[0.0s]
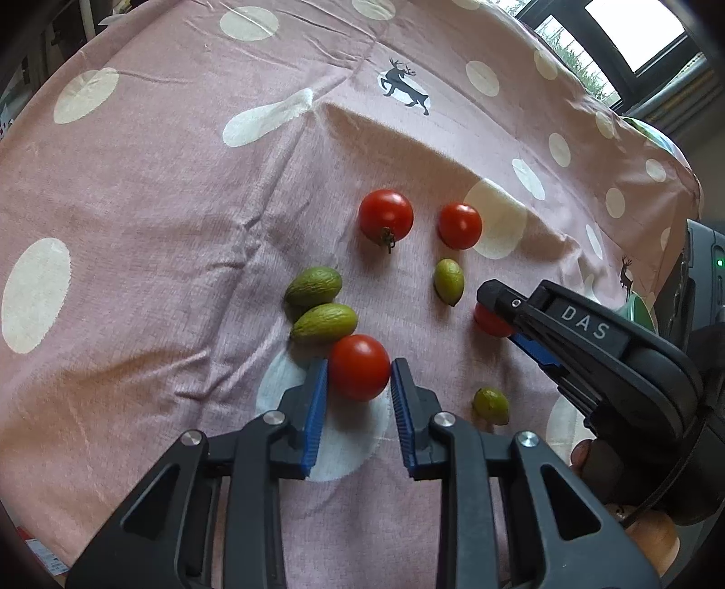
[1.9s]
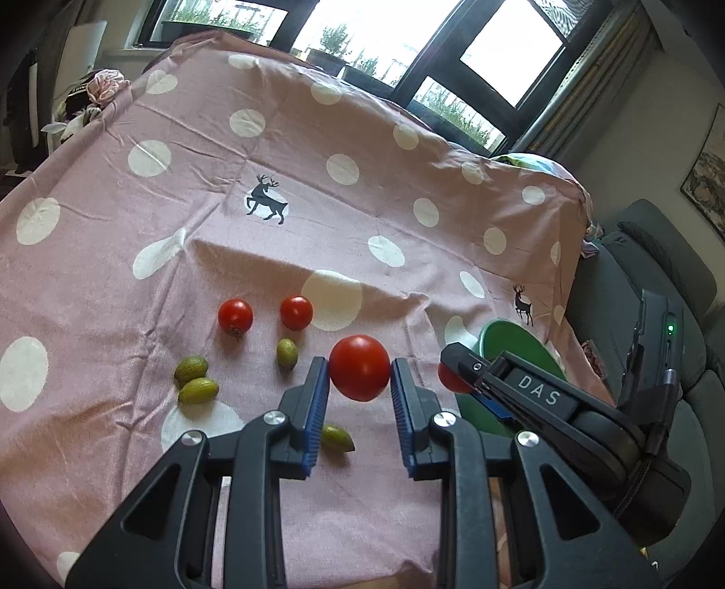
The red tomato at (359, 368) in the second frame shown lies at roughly 10.9 cm from the camera.
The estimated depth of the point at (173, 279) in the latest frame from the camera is 19.1 cm.
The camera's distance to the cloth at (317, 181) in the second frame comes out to 43.4 cm.
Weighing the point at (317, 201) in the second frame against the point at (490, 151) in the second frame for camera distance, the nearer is the point at (317, 201) in the second frame.
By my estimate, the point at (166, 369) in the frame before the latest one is 7.2 cm from the camera.
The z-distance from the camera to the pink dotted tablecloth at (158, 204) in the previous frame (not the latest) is 11.0 cm.
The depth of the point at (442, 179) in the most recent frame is 57.7 cm.
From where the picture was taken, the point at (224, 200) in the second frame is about 31.8 cm away.
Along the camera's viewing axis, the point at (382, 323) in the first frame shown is 14.5 cm out.
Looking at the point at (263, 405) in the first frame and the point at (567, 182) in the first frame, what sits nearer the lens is the point at (263, 405) in the first frame.
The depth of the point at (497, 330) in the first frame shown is 15.7 cm.
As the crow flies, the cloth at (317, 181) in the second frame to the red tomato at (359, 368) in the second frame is 40.0 cm.
